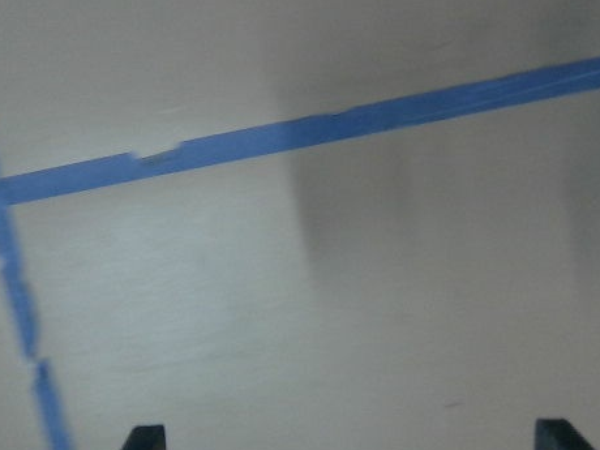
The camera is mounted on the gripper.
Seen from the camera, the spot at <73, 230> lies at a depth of twenty-two centimetres.
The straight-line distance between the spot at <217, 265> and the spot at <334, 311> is five centimetres.
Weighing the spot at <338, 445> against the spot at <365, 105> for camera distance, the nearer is the spot at <365, 105>.
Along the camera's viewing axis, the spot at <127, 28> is twenty centimetres out.
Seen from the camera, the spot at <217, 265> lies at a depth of twenty-two centimetres.
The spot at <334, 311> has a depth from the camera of twenty-two centimetres.
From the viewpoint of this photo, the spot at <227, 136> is twenty centimetres away.
